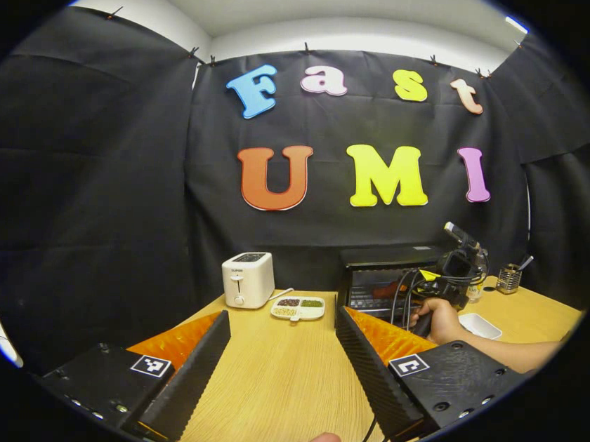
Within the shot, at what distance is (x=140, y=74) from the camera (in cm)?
51.4

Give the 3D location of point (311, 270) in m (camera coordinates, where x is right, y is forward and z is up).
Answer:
(0.064, 0.841, -0.216)

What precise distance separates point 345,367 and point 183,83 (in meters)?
1.228

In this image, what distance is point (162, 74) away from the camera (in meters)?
0.612

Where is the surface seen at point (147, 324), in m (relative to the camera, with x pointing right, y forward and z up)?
(-0.530, 0.608, -0.436)

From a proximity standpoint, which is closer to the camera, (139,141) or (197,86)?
(139,141)

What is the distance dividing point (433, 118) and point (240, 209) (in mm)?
995

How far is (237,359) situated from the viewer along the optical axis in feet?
1.137

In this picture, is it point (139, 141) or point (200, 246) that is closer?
point (139, 141)

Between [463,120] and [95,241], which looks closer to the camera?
[95,241]

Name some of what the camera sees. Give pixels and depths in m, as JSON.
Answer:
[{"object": "toaster", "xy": [248, 280], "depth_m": 0.574}]

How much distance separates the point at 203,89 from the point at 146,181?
1.952ft

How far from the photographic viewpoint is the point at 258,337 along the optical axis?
0.438 metres

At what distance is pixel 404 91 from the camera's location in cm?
81.7

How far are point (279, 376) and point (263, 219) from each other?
651mm

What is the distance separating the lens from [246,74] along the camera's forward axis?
0.874 meters

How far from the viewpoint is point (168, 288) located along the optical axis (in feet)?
2.367

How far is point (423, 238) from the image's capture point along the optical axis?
0.791 metres
